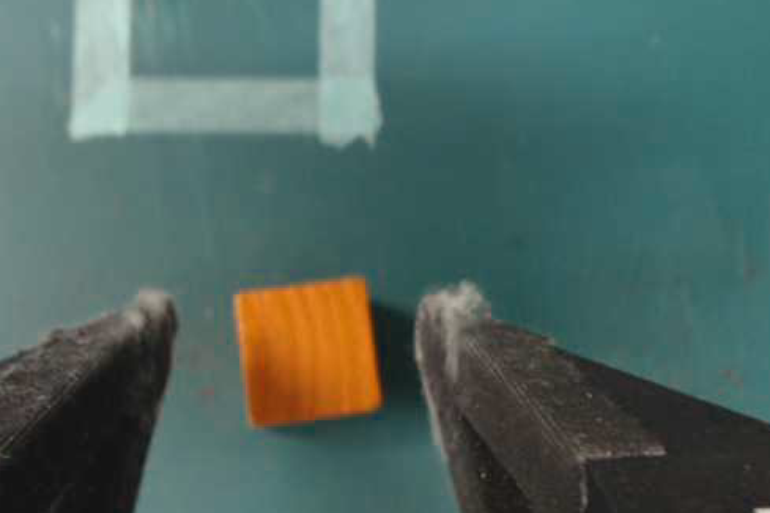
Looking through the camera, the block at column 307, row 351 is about 19 cm away.
